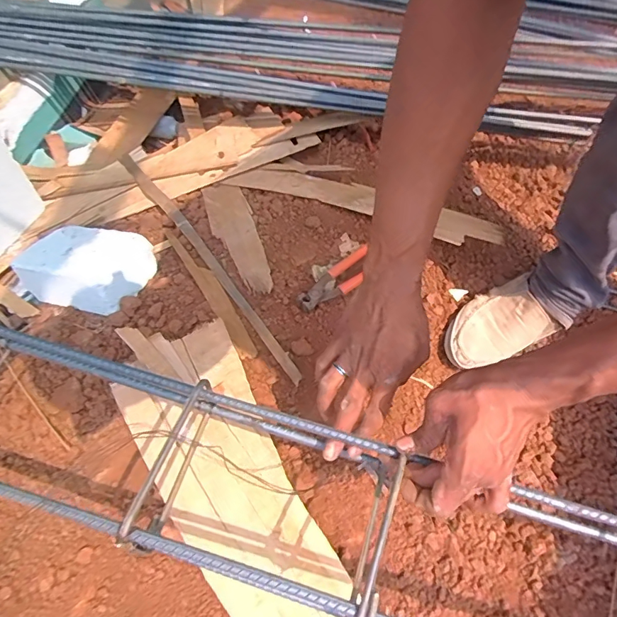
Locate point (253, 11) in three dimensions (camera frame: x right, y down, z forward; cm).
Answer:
(-14.3, -77.0, 113.2)

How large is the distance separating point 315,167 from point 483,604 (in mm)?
714

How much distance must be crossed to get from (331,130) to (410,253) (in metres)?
0.544

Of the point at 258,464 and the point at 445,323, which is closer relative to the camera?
the point at 258,464

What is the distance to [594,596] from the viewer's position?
22.37 inches

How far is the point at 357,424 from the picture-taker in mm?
420

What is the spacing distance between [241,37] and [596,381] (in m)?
0.834

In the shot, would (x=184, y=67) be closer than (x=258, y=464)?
No

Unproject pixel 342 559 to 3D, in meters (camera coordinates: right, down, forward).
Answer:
(0.042, 0.306, 0.534)

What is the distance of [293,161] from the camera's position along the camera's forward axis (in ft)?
2.644

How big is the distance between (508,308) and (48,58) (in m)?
0.945

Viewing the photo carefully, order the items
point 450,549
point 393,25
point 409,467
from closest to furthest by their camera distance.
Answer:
point 409,467 → point 450,549 → point 393,25

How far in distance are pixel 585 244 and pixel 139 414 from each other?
0.588 metres

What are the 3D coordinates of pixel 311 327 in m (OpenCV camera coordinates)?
(0.005, 0.027, 0.627)

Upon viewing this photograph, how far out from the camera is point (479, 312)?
2.291ft

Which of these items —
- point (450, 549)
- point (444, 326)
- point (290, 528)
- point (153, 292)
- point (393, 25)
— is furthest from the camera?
point (393, 25)

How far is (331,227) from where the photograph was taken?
28.78 inches

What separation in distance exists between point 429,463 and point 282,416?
0.443 ft

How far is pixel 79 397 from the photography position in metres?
0.555

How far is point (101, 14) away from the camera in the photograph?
874 mm

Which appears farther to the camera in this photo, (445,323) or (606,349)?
(445,323)

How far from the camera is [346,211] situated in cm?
74.6

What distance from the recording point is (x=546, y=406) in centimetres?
32.9
